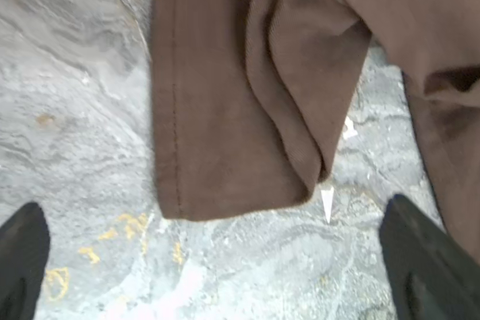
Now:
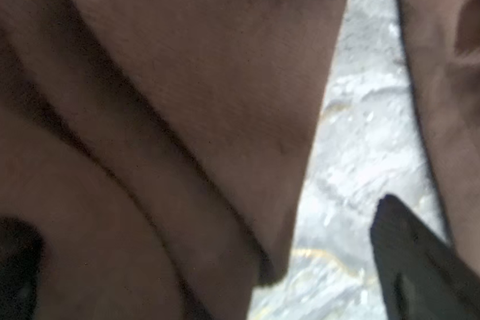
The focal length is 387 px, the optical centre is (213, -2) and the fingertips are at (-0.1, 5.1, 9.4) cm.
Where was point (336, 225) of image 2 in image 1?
[373, 180]
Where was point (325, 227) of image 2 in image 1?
[367, 179]
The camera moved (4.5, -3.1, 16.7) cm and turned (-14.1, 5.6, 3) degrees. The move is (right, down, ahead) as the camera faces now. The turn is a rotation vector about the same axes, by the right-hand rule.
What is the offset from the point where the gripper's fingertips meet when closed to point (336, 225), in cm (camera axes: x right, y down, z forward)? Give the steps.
Match in image 1: (373, 180)
Lens distortion: small
Without the rotation = (373, 180) rotated by (14.1, -5.6, -3) degrees = (326, 63)
Parallax in y = 63 - 225 = -162 px
Pixels from centre = 63 - (-2) = 65 px
Depth = (focal length * move down - pixels from centre * move ahead) / parallax = (387 * (-3.1) - 65 * 16.7) / (-162) = (-1199.7 - 1085.5) / (-162) = -2285.2 / (-162) = 14.1 cm
Right of the camera ~ 4.5 cm
Down from the camera ~ 7.7 cm
From the fingertips = (right, down, depth) - fingertips = (4.5, 7.7, 14.1) - (-0.1, 5.1, 9.4) = (4.6, 2.6, 4.7) cm
If I closed now, would that point be between the fingertips? no
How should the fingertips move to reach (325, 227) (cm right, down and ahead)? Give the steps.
Match in image 1: (367, 179)
Lens distortion: small
Without the rotation = (367, 179) rotated by (14.1, -5.6, -3) degrees = (321, 63)
Parallax in y = 63 - 227 = -164 px
Pixels from centre = 63 - (-2) = 65 px
Depth = (focal length * move down - pixels from centre * move ahead) / parallax = (387 * (-3.1) - 65 * 16.7) / (-164) = (-1199.7 - 1085.5) / (-164) = -2285.2 / (-164) = 13.9 cm
Right of the camera ~ 4.1 cm
Down from the camera ~ 7.6 cm
From the fingertips = (right, down, depth) - fingertips = (4.1, 7.6, 13.9) - (-0.1, 5.1, 9.4) = (4.2, 2.5, 4.5) cm
If I closed now, would that point be between the fingertips? no
